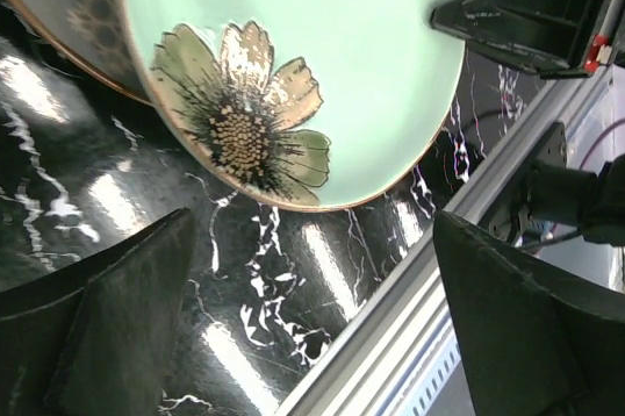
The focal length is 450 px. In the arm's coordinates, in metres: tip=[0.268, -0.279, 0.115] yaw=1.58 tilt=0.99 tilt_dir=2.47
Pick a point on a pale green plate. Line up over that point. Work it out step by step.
Pale green plate: at (297, 5)
Going straight down, the gripper lands at: (170, 172)
Error right in the picture ≈ 0.049 m
Error up in the picture ≈ 0.082 m
Picture right, in the arm's axes = (cos(yaw), sin(yaw)) = (cos(1.58), sin(1.58)) = (-0.009, 1.000)
Picture up, in the arm's axes = (-sin(yaw), cos(yaw)) = (-1.000, -0.009)
Move = error right × picture right + error up × picture up = 0.049 × (-0.009, 1.000) + 0.082 × (-1.000, -0.009) = (-0.082, 0.048) m
New position = tip + move = (0.268, -0.279) + (-0.082, 0.048) = (0.186, -0.231) m
Length of the move = √((-0.082)² + 0.048²) = 0.095 m
Lined up before the move (within 0.02 m)? 0.095 ≥ 0.02, so no
